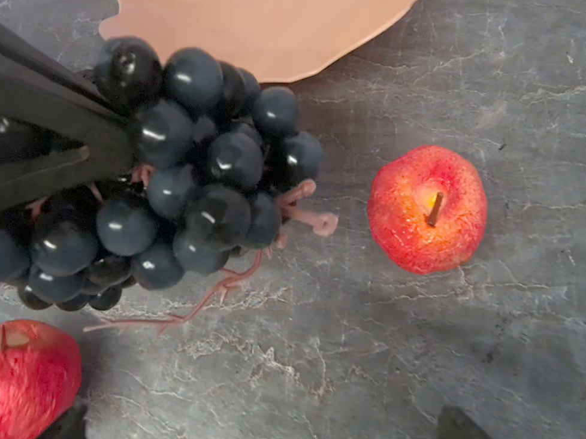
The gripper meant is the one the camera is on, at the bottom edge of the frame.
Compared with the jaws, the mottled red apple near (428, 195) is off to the right.
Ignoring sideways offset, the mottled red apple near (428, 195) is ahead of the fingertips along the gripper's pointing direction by 10.3 centimetres.
